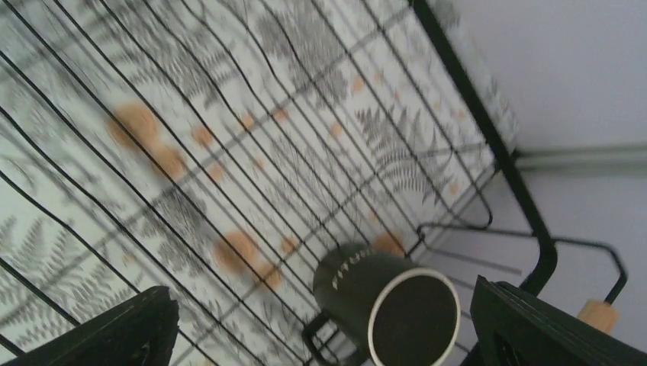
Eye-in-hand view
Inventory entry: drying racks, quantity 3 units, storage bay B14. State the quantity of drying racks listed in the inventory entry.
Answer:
The entry lists 3 units.
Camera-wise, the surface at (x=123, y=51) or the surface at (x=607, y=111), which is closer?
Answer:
The surface at (x=123, y=51), I think.
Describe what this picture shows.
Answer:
A dark mug with a pale rim lies on its side in a black wire rack over a white cloth-like surface with grey leaves and orange spots, with two dark gripper fingers at the bottom edge.
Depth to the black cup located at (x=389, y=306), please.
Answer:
I'd say 248 mm.
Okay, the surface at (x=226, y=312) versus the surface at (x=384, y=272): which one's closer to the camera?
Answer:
The surface at (x=384, y=272), by the look of it.
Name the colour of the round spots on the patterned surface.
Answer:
The round spots are orange.
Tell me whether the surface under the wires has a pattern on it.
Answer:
Yes, the surface under the wires is patterned with leaf-like shapes and round spots.
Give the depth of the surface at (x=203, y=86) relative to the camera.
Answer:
Somewhere near 305 mm.
